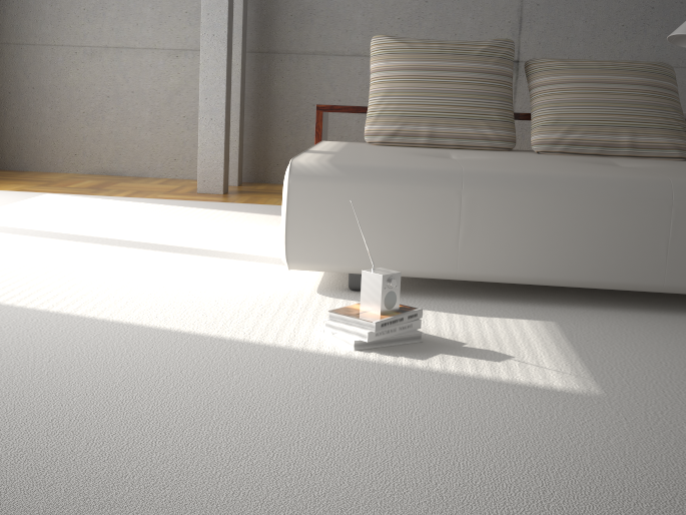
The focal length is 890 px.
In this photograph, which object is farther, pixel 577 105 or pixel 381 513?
pixel 577 105

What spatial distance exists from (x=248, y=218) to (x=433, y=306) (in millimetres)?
2237

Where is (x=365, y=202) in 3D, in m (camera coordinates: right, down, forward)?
(0.08, -0.21, 3.42)

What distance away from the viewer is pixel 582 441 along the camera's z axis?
2.14 m

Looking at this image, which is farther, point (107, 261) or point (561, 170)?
point (107, 261)

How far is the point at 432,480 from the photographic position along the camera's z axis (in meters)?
1.88

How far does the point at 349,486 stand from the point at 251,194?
4932 mm

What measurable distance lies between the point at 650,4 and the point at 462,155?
3638 millimetres

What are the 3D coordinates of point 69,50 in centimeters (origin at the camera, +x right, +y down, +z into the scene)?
(-233, -176, 736)

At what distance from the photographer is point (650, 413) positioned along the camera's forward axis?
7.73 ft

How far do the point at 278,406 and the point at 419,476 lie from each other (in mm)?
489

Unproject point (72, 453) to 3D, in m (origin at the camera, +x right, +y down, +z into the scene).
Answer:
(-0.58, 0.42, 1.90)

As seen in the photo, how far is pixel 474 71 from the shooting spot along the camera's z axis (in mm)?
4691

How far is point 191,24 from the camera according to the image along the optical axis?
7.26 metres

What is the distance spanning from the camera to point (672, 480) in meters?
1.95

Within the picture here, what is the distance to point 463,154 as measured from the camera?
4.30m

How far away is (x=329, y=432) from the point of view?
82.7 inches

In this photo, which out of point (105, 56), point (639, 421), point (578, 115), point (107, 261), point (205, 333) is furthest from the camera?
point (105, 56)

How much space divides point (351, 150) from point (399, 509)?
261 centimetres

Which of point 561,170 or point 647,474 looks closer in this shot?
point 647,474

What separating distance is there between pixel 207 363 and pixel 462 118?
2493 mm

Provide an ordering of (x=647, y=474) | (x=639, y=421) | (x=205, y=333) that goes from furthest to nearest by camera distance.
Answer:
(x=205, y=333) → (x=639, y=421) → (x=647, y=474)

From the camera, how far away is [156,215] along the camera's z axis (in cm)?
534
